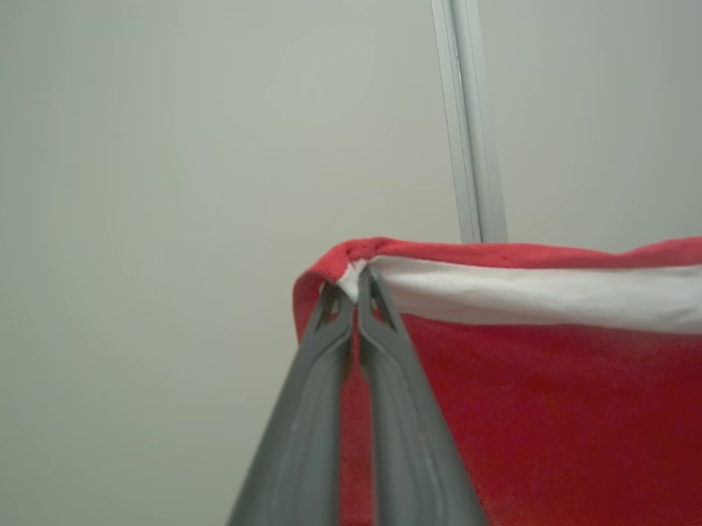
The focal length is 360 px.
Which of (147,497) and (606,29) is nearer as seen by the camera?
(147,497)

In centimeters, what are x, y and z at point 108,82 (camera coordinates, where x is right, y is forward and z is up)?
(-34.7, 50.1, 25.8)

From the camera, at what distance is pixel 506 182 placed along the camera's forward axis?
52.0 centimetres

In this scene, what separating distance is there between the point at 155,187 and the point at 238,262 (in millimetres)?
157

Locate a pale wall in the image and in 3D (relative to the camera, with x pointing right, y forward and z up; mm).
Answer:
[115,183], at (-326, 495, 111)

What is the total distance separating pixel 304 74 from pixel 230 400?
0.472 meters

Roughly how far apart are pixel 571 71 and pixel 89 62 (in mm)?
719

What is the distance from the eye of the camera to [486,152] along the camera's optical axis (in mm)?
519

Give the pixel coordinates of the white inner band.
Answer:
(591, 293)

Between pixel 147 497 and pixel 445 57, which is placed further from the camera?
pixel 445 57

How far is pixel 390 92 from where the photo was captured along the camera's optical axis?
520 mm

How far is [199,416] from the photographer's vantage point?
48.0 centimetres

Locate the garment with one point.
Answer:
(591,409)

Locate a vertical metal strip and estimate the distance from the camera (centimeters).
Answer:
(469, 123), 52.3 centimeters

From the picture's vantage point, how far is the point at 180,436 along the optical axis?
476 millimetres

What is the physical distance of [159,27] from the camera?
1.669ft

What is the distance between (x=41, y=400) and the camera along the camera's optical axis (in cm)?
46.7

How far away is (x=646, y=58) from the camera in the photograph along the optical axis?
1.699 feet

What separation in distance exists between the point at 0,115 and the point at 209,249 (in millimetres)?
353

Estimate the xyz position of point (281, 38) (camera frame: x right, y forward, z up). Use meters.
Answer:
(-0.102, 0.517, 0.334)
